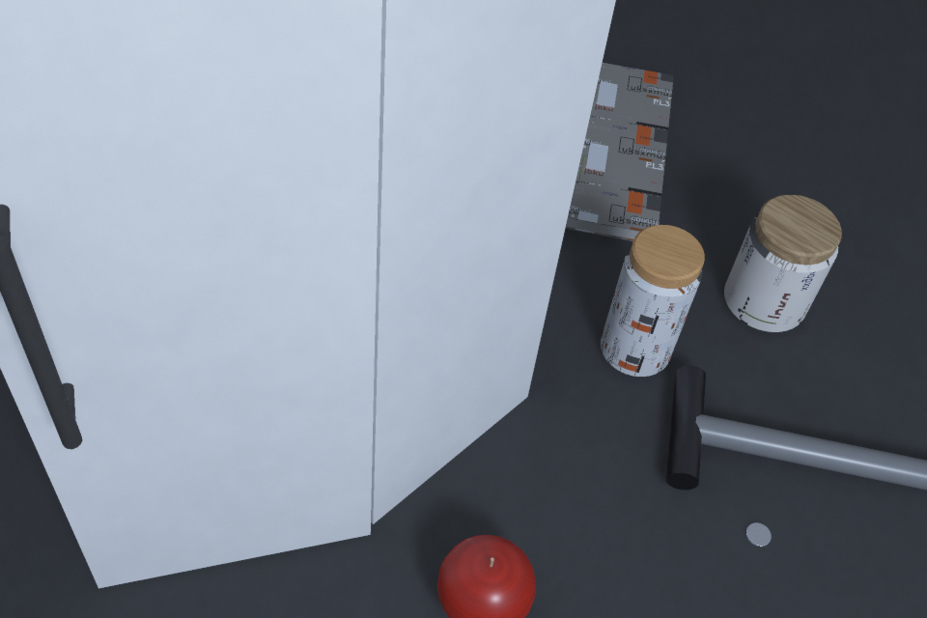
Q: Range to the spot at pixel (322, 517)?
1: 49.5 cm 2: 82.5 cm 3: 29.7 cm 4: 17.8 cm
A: 2: 82.5 cm
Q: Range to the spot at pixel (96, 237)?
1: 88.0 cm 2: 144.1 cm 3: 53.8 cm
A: 3: 53.8 cm
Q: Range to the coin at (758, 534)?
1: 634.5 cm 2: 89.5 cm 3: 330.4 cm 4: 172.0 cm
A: 2: 89.5 cm
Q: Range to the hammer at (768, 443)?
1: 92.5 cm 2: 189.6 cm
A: 1: 92.5 cm
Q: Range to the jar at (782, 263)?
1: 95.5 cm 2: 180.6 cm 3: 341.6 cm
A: 1: 95.5 cm
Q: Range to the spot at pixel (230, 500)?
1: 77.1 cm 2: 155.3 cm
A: 1: 77.1 cm
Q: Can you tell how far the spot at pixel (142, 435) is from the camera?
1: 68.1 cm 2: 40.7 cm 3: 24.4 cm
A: 1: 68.1 cm
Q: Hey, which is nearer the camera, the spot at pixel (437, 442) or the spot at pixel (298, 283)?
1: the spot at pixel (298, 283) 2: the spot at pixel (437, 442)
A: 1: the spot at pixel (298, 283)
